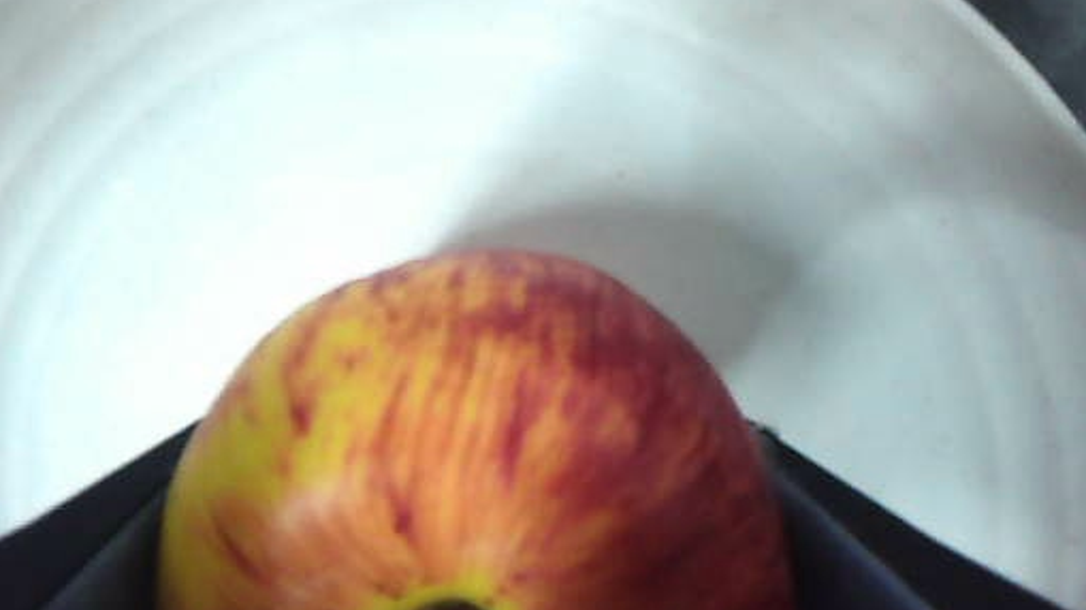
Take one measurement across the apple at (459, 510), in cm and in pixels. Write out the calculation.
True size ~ 6.2 cm
Endpoints: (165, 510), (777, 510)
Apparent size = 777 - 165 = 612 px
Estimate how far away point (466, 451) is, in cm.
8.5
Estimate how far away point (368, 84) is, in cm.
14.6
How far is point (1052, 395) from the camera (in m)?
0.129
